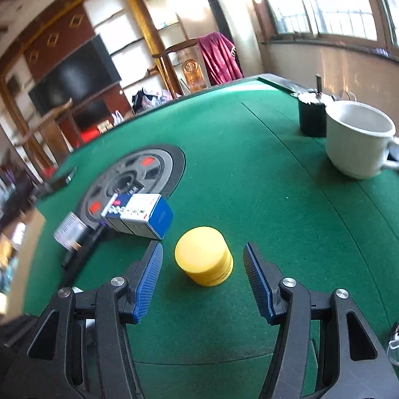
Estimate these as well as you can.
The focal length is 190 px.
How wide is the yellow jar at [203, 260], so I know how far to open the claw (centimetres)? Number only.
3.7
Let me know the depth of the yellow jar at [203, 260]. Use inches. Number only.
5.0
